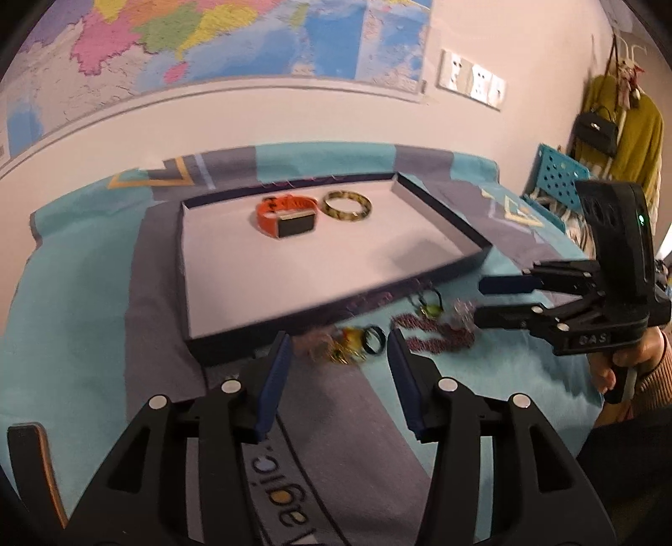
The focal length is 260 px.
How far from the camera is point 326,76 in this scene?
1.035 feet

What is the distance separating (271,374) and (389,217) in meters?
0.264

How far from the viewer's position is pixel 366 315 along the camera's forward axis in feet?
0.660

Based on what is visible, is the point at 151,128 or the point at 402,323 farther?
the point at 151,128

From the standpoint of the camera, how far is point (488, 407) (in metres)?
0.067

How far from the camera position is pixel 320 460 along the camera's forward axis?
0.117m

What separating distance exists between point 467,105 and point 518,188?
477 mm

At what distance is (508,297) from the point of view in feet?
0.732

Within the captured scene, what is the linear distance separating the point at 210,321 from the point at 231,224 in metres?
0.127

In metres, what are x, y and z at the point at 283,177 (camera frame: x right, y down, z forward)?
(-0.087, -0.147, 0.380)

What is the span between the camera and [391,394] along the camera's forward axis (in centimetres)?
15.5

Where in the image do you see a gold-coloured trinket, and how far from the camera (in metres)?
[347,347], 0.171 metres

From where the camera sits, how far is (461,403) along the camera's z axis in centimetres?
6.4

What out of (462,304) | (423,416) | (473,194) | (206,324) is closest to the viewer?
(423,416)

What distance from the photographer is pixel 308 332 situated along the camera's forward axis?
0.177 m

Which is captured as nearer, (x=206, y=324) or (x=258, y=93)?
(x=206, y=324)

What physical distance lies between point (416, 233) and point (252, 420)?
0.275 meters

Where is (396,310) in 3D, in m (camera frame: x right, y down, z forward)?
(0.048, 0.032, 0.209)
